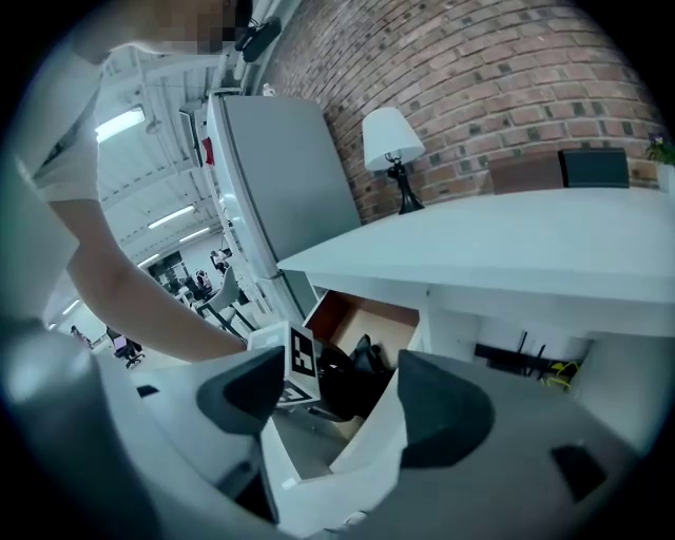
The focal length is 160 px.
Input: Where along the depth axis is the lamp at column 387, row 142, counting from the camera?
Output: 39.8 cm
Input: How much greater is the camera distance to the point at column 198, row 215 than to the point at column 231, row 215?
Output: 291.4 cm
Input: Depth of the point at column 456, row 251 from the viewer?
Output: 12.0 cm
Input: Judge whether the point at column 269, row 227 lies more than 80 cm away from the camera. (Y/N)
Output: N
